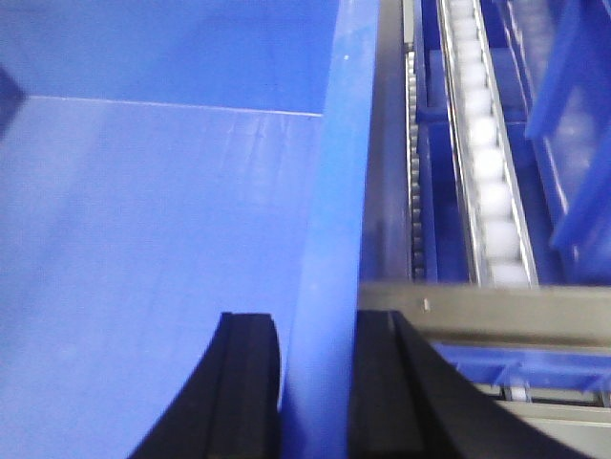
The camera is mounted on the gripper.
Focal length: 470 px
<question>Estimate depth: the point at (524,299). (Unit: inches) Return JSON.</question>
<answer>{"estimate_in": 12.2}</answer>
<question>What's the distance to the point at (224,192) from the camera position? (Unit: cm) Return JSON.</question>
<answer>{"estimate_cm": 32.8}</answer>
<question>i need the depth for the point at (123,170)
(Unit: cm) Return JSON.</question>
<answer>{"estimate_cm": 35.1}</answer>
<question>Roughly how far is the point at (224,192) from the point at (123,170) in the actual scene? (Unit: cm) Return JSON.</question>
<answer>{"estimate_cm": 8.3}</answer>
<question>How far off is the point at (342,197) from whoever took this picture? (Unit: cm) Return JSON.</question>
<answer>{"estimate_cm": 12.9}</answer>
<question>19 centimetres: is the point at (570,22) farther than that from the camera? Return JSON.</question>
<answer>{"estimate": true}</answer>
